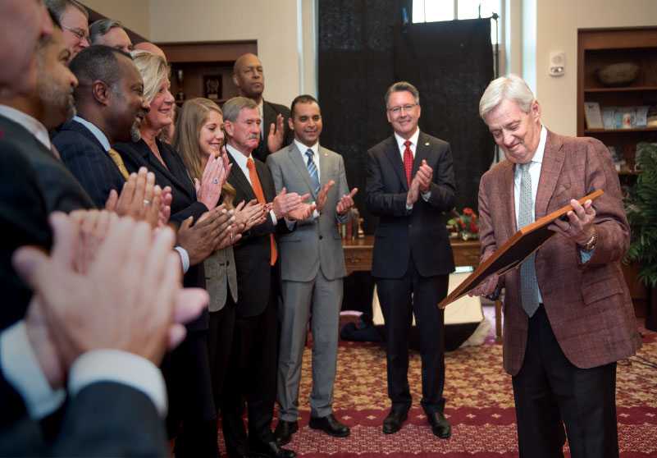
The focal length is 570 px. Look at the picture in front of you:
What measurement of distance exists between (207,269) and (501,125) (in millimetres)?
1330

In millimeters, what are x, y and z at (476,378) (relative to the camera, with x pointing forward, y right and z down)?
(4137, 1081, 1090)

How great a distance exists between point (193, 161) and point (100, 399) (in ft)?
7.27

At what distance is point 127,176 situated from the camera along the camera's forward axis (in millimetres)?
1760

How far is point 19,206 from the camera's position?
0.56 meters

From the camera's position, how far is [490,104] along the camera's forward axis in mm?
2088

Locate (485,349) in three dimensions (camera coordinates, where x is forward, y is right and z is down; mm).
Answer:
(4934, 1361, 1044)

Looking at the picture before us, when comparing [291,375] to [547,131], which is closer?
[547,131]

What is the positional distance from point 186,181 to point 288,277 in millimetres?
1143

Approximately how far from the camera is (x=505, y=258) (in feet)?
5.70

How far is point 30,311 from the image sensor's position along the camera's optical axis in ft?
1.83

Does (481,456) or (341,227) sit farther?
(341,227)

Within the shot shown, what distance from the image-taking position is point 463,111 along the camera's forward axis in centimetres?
629

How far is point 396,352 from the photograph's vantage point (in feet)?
11.2

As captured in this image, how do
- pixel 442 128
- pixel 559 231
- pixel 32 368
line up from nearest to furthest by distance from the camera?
1. pixel 32 368
2. pixel 559 231
3. pixel 442 128

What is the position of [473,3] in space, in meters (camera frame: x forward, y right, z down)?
(6.79, 1.73, -2.69)

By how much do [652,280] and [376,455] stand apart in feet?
11.4

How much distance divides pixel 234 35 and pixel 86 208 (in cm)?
578

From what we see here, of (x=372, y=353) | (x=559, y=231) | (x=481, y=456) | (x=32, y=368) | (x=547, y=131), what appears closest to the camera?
(x=32, y=368)

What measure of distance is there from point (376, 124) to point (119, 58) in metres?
4.85

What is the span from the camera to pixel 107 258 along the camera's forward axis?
1.86 feet

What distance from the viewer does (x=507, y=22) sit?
6562 mm
